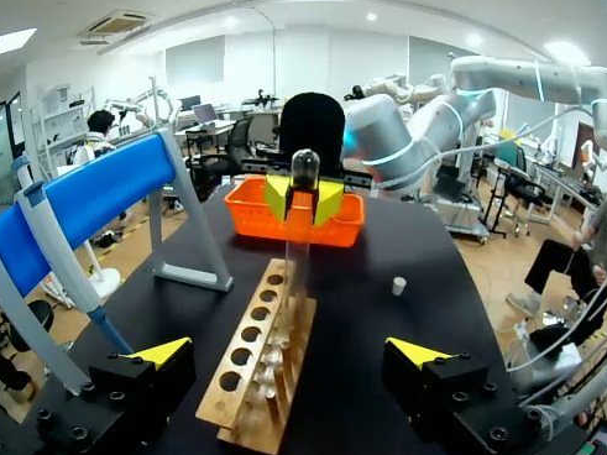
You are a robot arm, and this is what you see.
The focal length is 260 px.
How far back from the lens is pixel 97,183? I need it in centimeters. 20.8
Say which is more distant from the camera: pixel 228,171 or pixel 119,372. pixel 228,171
Let me know the depth of pixel 252,167. I need it in centimeters. 26.4
Depth estimate for pixel 214,381, please. I need it in centimeters. 20.2
In the actual world, pixel 119,372 is how far from pixel 97,183? I need it in centimeters. 23.9
the depth at pixel 345,301? I need it in centimeters. 41.7
